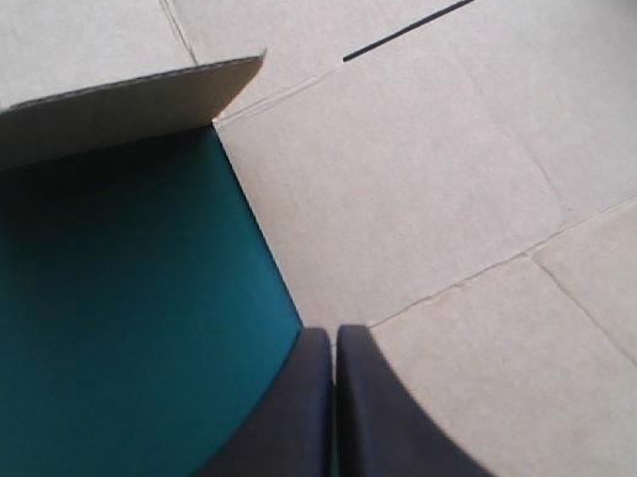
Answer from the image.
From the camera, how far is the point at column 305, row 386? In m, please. 0.093
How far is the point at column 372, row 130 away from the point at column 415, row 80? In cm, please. 2.7
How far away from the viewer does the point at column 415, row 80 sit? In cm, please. 24.0
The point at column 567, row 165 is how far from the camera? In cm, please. 22.5
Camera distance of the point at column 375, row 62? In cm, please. 24.4
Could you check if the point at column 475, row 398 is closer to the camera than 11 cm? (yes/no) No.
